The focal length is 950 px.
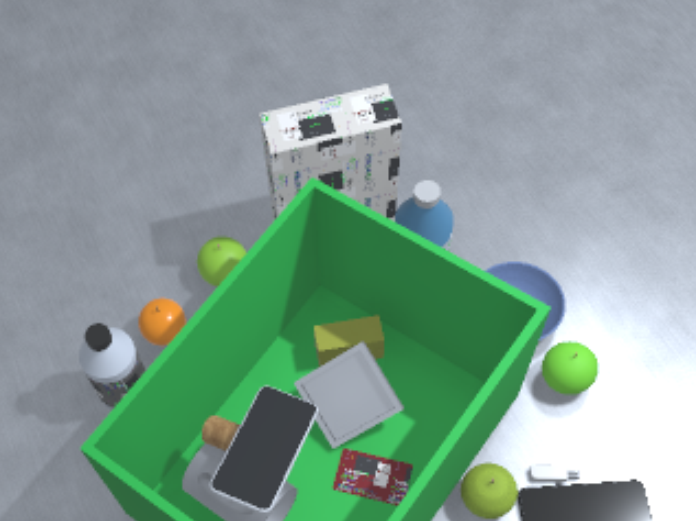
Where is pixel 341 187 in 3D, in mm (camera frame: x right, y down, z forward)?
(-9, -87, 1187)

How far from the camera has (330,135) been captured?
3.636 feet

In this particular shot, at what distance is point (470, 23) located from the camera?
1.52 m

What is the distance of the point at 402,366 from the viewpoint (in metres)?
1.21

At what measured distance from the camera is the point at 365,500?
111.7cm

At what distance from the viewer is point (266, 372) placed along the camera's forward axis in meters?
1.21

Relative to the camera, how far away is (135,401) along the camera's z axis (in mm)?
958

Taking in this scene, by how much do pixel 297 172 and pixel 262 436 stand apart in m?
0.32

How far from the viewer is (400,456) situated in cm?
114.6

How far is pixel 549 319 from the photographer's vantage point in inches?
48.43

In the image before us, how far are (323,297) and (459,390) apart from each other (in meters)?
0.21

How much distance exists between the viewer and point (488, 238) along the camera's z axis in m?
1.31

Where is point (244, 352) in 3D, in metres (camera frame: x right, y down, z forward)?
(-0.126, 0.113, 1.158)

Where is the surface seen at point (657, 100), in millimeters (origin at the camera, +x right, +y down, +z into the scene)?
(431, -221, 1430)
